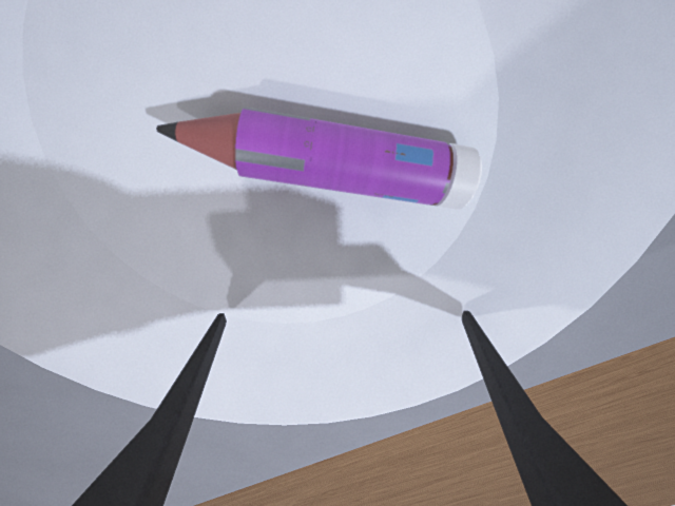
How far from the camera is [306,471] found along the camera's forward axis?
2.315 meters

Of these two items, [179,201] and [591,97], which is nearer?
[591,97]

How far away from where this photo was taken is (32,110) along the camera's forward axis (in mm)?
93

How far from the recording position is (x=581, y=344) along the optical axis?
0.164m

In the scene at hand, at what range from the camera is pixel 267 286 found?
132mm

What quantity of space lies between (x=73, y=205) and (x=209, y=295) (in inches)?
2.14

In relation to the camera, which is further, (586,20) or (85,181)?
(85,181)

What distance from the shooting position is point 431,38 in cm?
8.6

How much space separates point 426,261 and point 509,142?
0.049 metres

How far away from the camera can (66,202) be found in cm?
10.9

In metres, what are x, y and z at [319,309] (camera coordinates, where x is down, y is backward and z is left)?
(0.024, -0.140, 0.008)

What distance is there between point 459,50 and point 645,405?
9.074ft

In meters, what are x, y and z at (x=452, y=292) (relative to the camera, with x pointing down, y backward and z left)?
(0.016, -0.131, -0.046)

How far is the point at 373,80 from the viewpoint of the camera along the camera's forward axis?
9.2 cm

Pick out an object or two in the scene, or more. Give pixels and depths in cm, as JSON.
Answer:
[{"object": "marker", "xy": [334, 156], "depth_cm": 8.5}, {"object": "plate", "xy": [313, 261], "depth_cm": 12.6}]

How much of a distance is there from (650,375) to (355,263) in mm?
2464

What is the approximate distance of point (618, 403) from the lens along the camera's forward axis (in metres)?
1.938

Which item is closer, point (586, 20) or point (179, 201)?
point (586, 20)
